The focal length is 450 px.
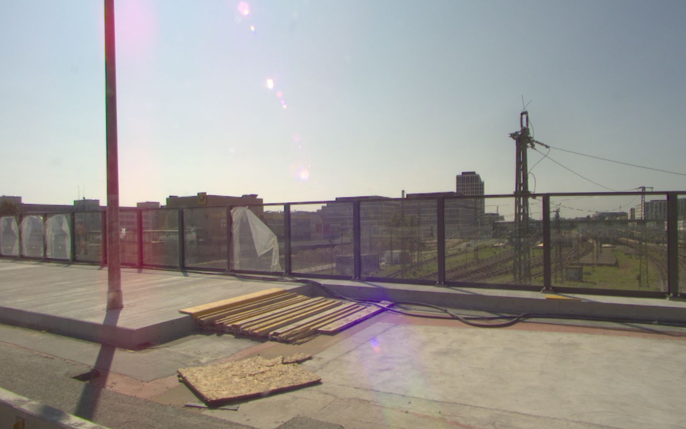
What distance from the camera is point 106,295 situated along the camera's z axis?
8.90 m

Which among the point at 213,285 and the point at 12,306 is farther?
the point at 213,285

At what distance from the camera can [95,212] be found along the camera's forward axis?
51.8 ft

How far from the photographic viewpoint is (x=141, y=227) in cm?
1435

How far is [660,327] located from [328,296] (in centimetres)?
596

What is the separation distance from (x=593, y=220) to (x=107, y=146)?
8.72 metres

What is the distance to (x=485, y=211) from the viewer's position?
914 cm

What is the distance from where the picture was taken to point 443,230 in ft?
30.8

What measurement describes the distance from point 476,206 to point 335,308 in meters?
3.53

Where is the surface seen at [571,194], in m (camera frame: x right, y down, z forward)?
(4.28, -0.36, 8.52)

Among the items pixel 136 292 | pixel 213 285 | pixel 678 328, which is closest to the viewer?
pixel 678 328

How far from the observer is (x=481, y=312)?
8149mm

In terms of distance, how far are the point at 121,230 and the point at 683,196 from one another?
980 cm

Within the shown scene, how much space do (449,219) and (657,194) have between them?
142 inches

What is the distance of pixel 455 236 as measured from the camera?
9421 millimetres

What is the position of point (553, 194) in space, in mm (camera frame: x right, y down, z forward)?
(3994, -356, 8602)

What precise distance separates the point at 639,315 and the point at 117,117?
30.8 feet

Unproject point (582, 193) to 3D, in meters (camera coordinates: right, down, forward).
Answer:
(4.45, -0.36, 8.45)

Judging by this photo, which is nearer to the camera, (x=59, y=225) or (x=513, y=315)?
(x=513, y=315)

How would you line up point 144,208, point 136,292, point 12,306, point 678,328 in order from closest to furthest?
1. point 678,328
2. point 12,306
3. point 136,292
4. point 144,208

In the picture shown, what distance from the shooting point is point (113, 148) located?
25.2ft

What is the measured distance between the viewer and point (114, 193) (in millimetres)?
7677

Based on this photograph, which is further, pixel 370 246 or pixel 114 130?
pixel 370 246
